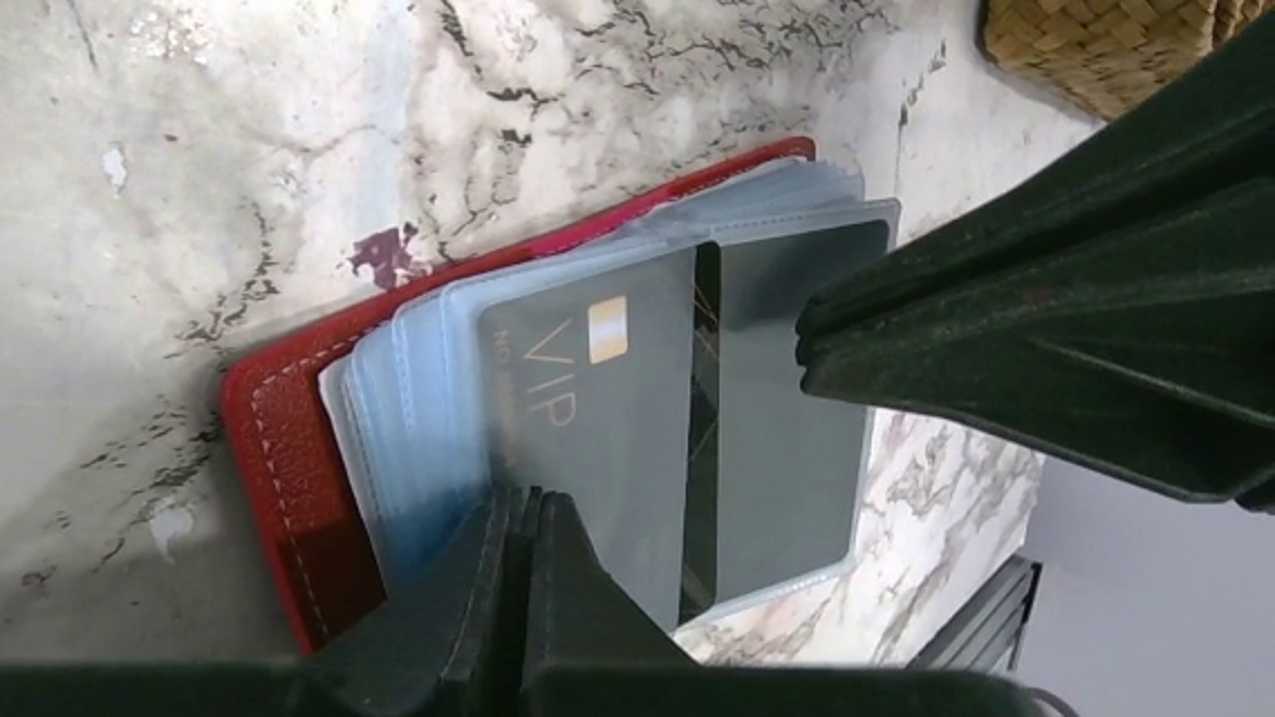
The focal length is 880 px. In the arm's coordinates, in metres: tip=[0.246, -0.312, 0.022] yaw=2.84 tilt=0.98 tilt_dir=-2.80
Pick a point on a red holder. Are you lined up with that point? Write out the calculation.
Red holder: pixel (276, 422)
Going straight down, the gripper lands at: (478, 493)
Gap right in the image ~ -0.041 m
Gap up in the image ~ 0.026 m
Image right, in the arm's axes = (cos(yaw), sin(yaw)) = (cos(2.84), sin(2.84)) = (-0.955, 0.297)
Image up, in the arm's axes = (-sin(yaw), cos(yaw)) = (-0.297, -0.955)
Move = gap right * image right + gap up * image up = -0.041 * (-0.955, 0.297) + 0.026 * (-0.297, -0.955) = (0.031, -0.037) m
Goal = tip + move = (0.246, -0.312) + (0.031, -0.037) = (0.277, -0.349) m
Distance to move = sqrt(0.031**2 + (-0.037)**2) = 0.048 m
Lined up (within 0.02 m)? 0.048 >= 0.02, so no
